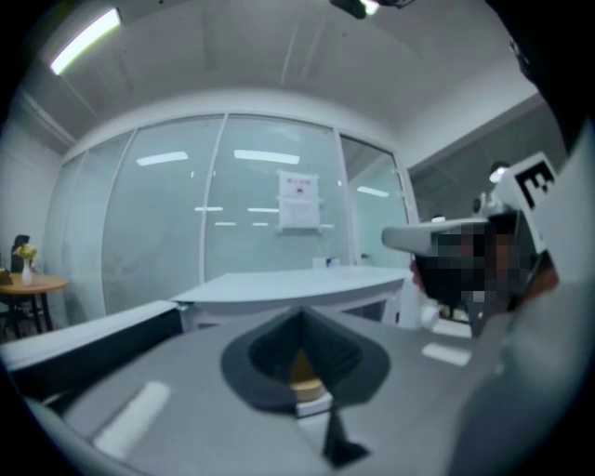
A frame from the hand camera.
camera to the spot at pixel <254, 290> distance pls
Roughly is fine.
approximately 7 inches
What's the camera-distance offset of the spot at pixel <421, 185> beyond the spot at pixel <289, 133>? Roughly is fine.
approximately 27 inches
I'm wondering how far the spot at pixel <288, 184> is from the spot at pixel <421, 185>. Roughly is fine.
approximately 90 inches
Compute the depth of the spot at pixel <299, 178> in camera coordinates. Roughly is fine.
approximately 41 inches
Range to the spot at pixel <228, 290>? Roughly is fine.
approximately 7 inches
